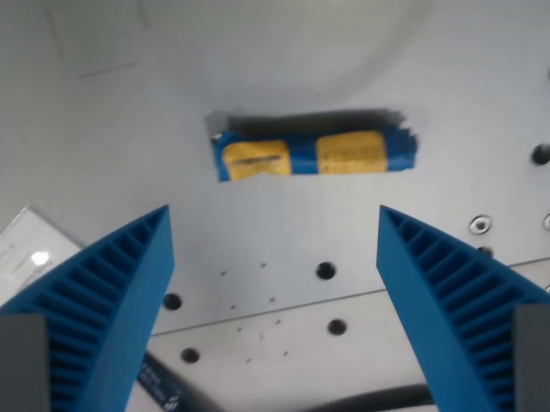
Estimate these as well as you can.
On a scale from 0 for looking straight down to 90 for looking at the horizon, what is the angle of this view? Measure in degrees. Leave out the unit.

23

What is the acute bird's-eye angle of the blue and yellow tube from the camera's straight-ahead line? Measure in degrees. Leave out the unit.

87

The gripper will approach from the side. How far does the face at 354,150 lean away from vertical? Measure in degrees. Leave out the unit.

61

